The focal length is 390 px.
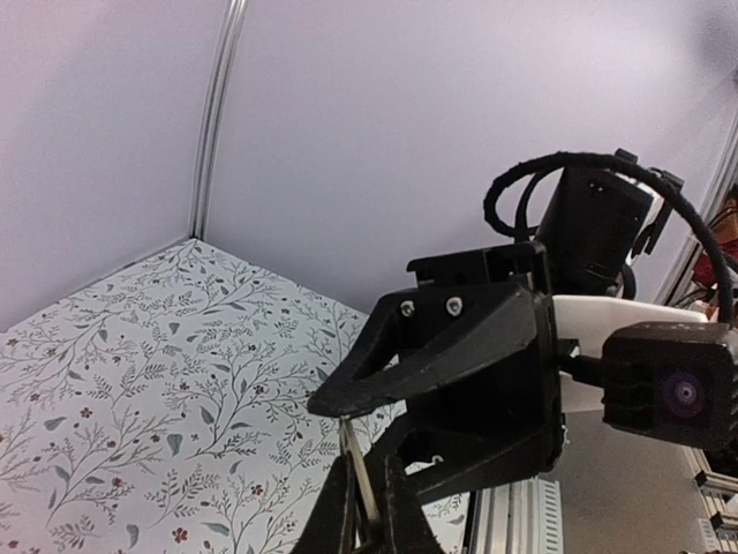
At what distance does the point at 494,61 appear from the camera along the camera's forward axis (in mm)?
600

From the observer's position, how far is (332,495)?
72 millimetres

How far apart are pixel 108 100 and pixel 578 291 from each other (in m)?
0.69

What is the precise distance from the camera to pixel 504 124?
634mm

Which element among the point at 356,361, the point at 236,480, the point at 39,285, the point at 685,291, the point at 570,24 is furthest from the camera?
the point at 685,291

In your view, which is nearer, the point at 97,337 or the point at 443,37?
the point at 97,337

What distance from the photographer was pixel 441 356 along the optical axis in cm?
11.0

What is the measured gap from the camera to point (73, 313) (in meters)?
0.52

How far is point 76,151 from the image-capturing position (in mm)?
492

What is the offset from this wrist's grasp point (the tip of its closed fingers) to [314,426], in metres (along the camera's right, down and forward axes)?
(-0.069, 0.154, 0.402)

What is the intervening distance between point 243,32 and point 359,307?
2.150 feet

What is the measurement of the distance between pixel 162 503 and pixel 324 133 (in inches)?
26.62

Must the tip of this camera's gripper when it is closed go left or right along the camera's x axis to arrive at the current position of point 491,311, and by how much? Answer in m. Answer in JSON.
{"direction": "right", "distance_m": 0.040}

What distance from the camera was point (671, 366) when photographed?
9.4 cm

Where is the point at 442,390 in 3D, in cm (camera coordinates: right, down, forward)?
(3.4, 5.2, 16.6)

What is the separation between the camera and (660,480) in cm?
51.2

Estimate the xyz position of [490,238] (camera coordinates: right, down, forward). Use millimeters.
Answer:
(235, -63, 714)

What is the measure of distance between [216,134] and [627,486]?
3.539ft

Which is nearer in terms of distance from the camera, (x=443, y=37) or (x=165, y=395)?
(x=165, y=395)

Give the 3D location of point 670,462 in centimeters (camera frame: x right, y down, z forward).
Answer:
(61.3, 38.3, 56.2)

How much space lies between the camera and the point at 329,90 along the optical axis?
70.9cm

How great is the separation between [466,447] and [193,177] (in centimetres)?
85.9

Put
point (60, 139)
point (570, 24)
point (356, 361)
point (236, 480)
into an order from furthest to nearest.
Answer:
1. point (570, 24)
2. point (60, 139)
3. point (236, 480)
4. point (356, 361)

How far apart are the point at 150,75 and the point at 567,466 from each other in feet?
3.21

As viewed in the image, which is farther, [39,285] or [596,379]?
[39,285]

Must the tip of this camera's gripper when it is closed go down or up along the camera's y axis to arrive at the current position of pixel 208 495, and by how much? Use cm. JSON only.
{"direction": "down", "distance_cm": 19.2}

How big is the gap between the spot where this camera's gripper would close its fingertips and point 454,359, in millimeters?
41
